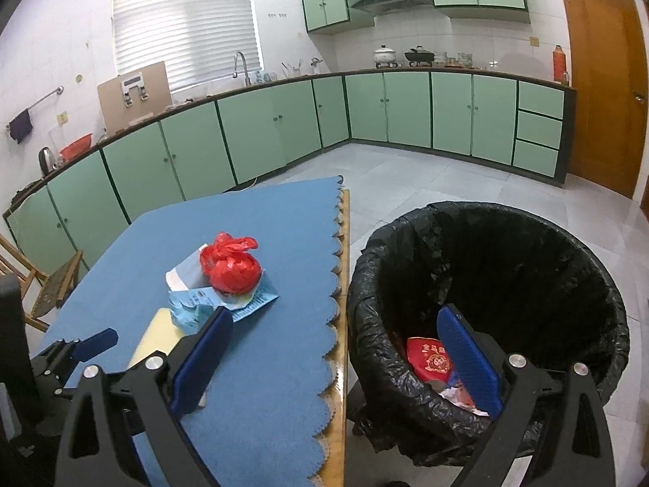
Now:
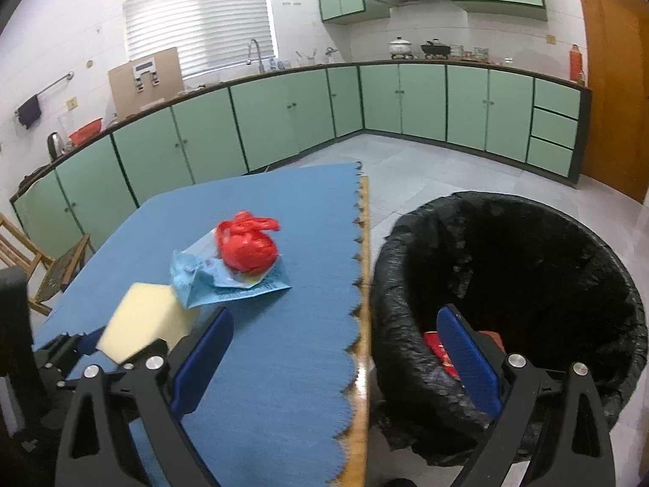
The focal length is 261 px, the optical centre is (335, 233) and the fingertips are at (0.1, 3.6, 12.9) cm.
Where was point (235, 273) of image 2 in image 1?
[225, 295]
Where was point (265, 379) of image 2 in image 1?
[253, 386]
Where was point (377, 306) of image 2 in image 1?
[352, 316]
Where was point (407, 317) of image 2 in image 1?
[378, 326]
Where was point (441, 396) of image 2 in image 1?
[411, 398]
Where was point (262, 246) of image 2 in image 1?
[246, 267]
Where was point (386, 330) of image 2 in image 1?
[359, 339]
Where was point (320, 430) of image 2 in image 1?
[302, 431]
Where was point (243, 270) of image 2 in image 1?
[231, 292]
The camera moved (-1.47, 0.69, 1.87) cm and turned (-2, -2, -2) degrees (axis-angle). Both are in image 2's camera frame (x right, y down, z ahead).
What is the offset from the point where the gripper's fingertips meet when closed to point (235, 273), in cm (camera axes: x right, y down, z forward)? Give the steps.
Same point in image 1: (225, 295)
Lens distortion: small
Corrected for the turn = (225, 295) rotated by (2, 2, 2) degrees = (234, 281)
Parallax in y = 281 - 273 = 8 px, too small to triangulate
Estimated depth: about 23.2 cm
Right of the camera: about -9.5 cm
Down from the camera: about 3.8 cm
From the fingertips = (right, down, depth) - fingertips = (-9.5, 3.8, 23.2) - (0.1, 3.6, 12.9) = (-9.6, 0.2, 10.3) cm
Between the fingers? no
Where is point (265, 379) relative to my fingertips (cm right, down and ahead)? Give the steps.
Same point in image 1: (253, 386)
Lens distortion: too large to triangulate
Estimated depth: about 18.2 cm
Right of the camera: about -5.7 cm
Down from the camera: about 11.8 cm
From the fingertips = (right, down, depth) - fingertips = (-5.7, 11.8, 18.2) - (0.1, 3.6, 12.9) = (-5.8, 8.2, 5.3) cm
Between the fingers? no
